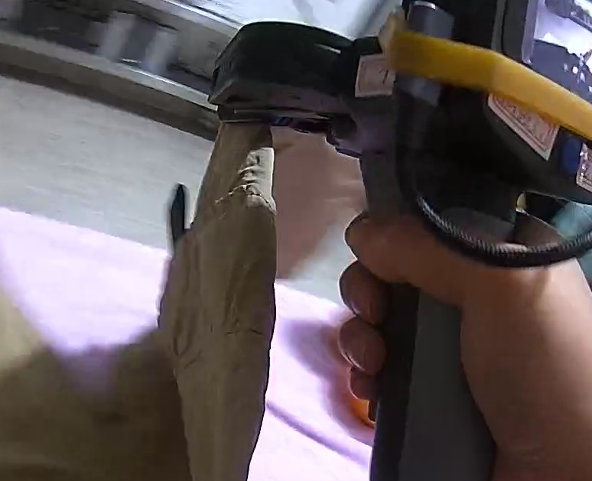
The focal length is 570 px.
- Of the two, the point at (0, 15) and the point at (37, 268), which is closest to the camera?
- The point at (37, 268).
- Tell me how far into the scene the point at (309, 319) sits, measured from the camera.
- 62.2 cm.
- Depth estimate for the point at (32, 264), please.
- 45.9 cm.
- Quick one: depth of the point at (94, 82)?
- 222.5 cm.
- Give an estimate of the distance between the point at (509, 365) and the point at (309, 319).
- 45.8 cm.
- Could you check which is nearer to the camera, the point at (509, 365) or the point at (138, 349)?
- The point at (509, 365).
